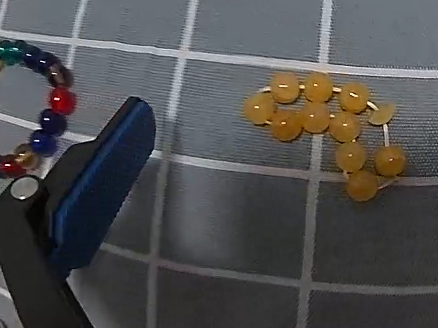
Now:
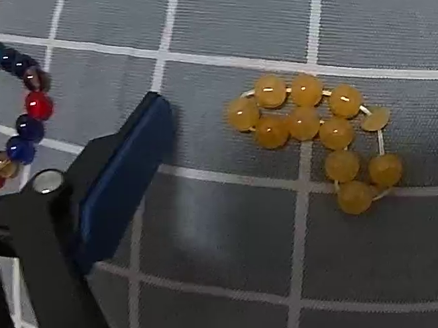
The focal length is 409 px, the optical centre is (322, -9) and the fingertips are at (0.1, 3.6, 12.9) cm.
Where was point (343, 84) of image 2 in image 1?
[352, 82]
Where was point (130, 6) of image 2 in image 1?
[151, 8]
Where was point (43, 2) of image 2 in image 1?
[65, 3]
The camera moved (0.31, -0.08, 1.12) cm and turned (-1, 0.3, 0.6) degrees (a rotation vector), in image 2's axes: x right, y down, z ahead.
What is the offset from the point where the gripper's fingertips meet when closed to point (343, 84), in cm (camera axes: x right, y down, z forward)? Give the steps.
Same point in image 1: (352, 82)
Lens distortion: small
Corrected for the turn = (352, 82) rotated by (1, -0.3, -0.6) degrees = (351, 74)
Parallax in y = 74 - 84 = -10 px
Pixels from centre = 74 - (-9) = 83 px
Depth = (focal length · move down - pixels from centre · move ahead) / parallax = (409 · (-0.08) - 83 · 1.12) / (-10) = (-32.72 - 92.96) / (-10) = -125.68 / (-10) = 12.6 cm
Right of the camera = (x - centre x) · depth / focal length = (343 - 322) · 12.6 / 409 = 0.6 cm
Down from the camera = (y - centre y) · depth / focal length = (84 - (-9)) · 12.6 / 409 = 2.9 cm
From the fingertips = (right, down, depth) - fingertips = (0.6, 2.9, 12.6) - (0.1, 3.6, 12.9) = (0.5, -0.7, -0.3) cm
Between the fingers? yes
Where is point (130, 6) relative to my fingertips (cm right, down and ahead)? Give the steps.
Same point in image 1: (151, 8)
Lens distortion: too large to triangulate
Depth ≈ 13.5 cm
Right of the camera ≈ -6.9 cm
Down from the camera ≈ 0.6 cm
From the fingertips = (right, down, depth) - fingertips = (-6.9, 0.6, 13.5) - (0.1, 3.6, 12.9) = (-7.0, -3.0, 0.6) cm
Between the fingers? no
